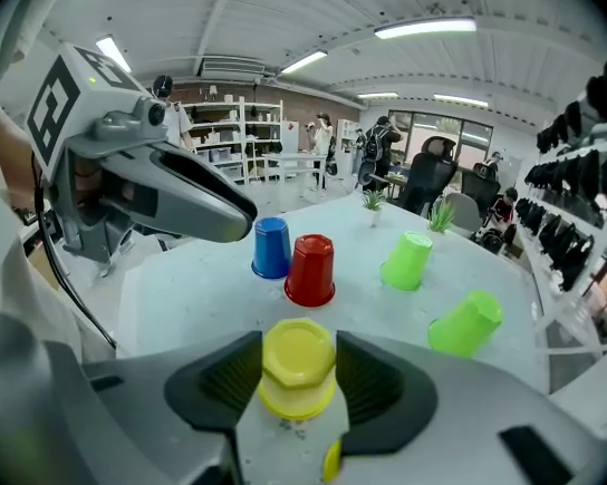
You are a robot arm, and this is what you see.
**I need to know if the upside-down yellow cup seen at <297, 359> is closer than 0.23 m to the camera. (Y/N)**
Y

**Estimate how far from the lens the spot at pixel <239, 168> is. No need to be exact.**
3.6 m

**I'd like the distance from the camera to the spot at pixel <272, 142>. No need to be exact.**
3.8 m

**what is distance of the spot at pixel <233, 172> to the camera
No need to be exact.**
3.6 m

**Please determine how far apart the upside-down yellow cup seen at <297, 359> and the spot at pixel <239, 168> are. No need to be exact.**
4.2 m

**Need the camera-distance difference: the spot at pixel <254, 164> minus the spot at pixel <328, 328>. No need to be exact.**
3.6 m

